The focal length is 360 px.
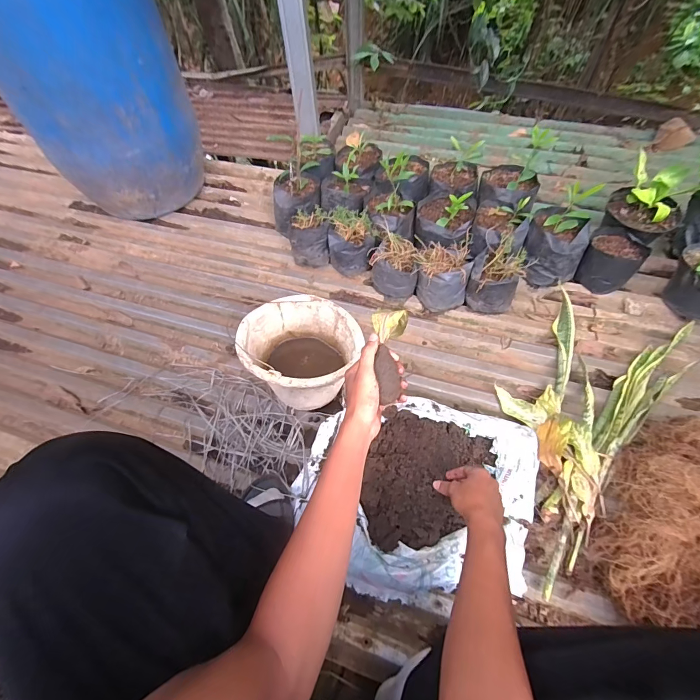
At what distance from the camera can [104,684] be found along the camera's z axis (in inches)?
10.29

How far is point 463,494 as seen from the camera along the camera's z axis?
52.1 cm

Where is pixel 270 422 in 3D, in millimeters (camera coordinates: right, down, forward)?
(-172, 157, 778)

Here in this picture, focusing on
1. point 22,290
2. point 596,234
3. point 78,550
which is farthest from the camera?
point 22,290

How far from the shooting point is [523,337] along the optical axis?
91.1cm

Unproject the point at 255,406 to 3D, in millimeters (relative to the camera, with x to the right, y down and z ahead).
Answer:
(-205, 123, 782)

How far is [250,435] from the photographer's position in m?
0.756

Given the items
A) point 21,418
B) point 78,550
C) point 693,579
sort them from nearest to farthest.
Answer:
1. point 78,550
2. point 693,579
3. point 21,418

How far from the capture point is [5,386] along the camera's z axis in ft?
2.860

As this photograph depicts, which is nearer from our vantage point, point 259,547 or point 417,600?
point 259,547

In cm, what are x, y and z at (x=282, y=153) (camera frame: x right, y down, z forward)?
(-27.3, -78.9, 145.2)

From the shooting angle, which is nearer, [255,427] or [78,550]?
[78,550]

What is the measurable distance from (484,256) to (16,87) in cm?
121.3

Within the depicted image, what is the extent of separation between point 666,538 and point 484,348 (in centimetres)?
47.0

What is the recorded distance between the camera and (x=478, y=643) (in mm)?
350

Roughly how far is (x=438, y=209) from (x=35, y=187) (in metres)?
1.410

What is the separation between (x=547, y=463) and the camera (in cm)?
67.4

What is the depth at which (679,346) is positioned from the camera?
851mm

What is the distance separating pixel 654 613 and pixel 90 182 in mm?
1613

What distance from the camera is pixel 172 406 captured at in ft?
2.745

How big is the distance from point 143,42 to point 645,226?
1344 mm

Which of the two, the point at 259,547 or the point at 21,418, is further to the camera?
the point at 21,418

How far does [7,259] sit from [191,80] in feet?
4.033
